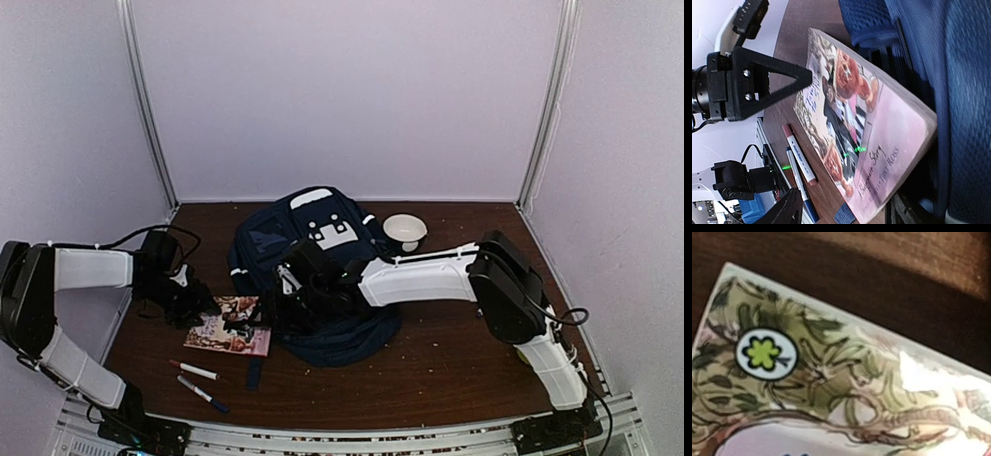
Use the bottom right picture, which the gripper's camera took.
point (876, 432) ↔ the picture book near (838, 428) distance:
0.010 meters
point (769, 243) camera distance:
0.085 meters
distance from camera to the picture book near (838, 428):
0.086 meters
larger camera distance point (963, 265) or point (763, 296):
Point (963, 265)
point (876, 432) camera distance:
0.088 meters
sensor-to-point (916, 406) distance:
0.086 meters
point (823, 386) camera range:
0.080 meters
